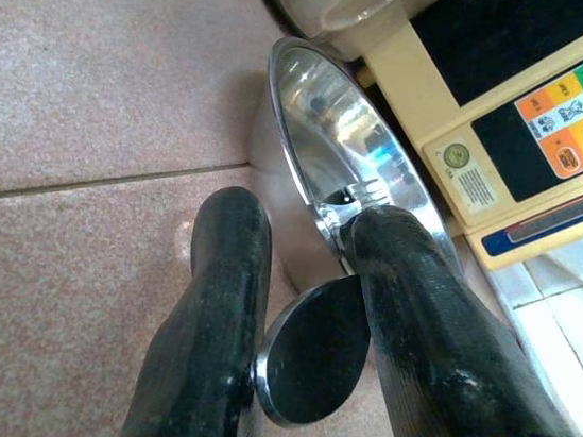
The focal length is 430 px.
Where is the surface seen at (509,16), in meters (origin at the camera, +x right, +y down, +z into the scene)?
(0.157, -0.145, 0.305)

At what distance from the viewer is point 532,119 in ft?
1.03

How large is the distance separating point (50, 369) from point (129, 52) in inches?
4.02

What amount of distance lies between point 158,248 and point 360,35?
0.25 metres

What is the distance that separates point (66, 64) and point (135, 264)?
59 millimetres

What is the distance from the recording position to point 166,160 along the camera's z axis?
0.13m

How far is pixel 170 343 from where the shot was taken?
63 millimetres

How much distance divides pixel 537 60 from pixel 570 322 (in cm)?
32.8

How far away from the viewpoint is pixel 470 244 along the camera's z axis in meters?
0.35

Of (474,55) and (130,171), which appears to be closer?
(130,171)

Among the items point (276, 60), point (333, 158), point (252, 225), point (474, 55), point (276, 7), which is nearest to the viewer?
point (252, 225)

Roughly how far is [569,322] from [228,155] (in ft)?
1.62

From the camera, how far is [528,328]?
50.8 centimetres

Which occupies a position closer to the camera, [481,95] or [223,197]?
[223,197]

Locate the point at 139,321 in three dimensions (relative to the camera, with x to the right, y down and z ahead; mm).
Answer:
(-35, 24, 98)

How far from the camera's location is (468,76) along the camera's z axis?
323mm

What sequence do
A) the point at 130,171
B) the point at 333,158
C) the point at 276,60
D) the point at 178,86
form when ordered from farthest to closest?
the point at 333,158, the point at 276,60, the point at 178,86, the point at 130,171

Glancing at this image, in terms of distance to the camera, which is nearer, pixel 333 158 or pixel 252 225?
pixel 252 225

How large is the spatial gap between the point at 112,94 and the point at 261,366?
0.309ft

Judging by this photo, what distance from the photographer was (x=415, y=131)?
34.7 cm

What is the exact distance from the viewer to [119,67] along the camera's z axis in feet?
0.43

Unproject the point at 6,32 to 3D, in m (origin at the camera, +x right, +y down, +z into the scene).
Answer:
(-0.071, -0.046, 0.103)

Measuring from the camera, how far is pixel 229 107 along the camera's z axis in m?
0.17
